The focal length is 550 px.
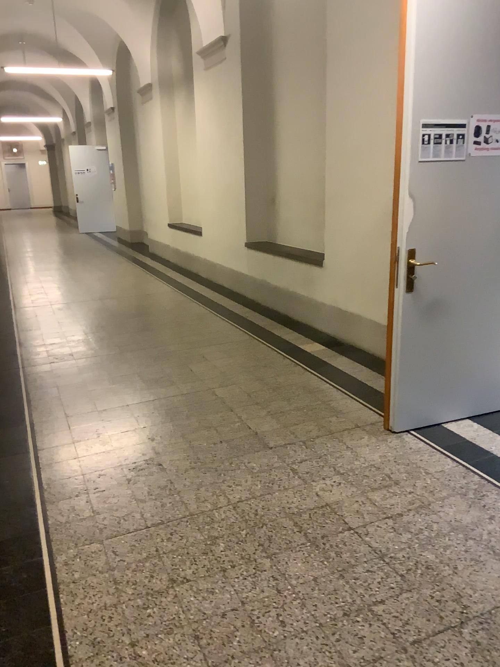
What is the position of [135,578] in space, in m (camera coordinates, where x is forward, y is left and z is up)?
(2.14, 0.44, -0.97)

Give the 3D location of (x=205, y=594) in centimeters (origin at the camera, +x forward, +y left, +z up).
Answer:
(205, 16, -99)

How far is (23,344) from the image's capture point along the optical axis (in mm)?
4852

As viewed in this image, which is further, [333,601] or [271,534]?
[271,534]

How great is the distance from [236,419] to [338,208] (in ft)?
7.55

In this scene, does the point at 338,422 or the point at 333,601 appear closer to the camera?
the point at 333,601

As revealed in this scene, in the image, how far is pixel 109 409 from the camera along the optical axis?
145 inches

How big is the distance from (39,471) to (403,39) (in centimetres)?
287

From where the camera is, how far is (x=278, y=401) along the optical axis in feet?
12.4

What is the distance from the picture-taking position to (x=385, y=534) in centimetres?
235

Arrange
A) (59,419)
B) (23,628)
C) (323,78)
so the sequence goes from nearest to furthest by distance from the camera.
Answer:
(23,628) < (59,419) < (323,78)

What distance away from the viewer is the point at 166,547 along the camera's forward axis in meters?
2.31

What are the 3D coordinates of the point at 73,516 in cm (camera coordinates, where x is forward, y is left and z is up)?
(253, 80, -87)

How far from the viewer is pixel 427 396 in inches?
130

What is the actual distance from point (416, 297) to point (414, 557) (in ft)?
4.57

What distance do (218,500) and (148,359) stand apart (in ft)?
6.96

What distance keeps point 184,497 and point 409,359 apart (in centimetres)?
144

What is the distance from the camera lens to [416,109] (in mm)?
2799

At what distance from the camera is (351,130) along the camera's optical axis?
454 centimetres

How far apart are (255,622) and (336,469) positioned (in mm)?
1097

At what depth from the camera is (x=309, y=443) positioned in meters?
3.18

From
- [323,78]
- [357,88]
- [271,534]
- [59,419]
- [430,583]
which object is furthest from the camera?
[323,78]
